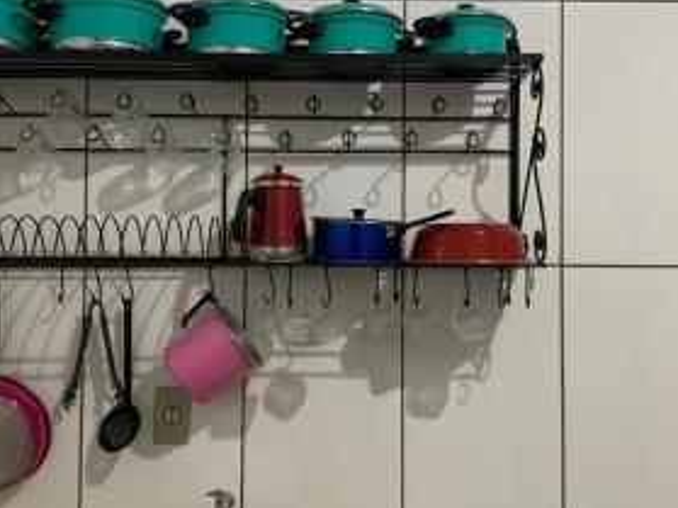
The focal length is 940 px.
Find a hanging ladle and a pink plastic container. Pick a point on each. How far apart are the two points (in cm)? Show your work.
Hanging ladle: at (122, 387), depth ≈ 190.5 cm
Pink plastic container: at (210, 351), depth ≈ 182.6 cm
Offset across the image ≈ 20.6 cm
Depth offset = 190.5 - 182.6 = 7.9 cm
Total distance = √(offset across the image² + depth offset²) = √(20.6² + 7.9²) = 22.1 cm
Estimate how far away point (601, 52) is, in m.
1.964
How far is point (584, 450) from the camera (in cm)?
193.6
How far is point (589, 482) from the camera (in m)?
1.932
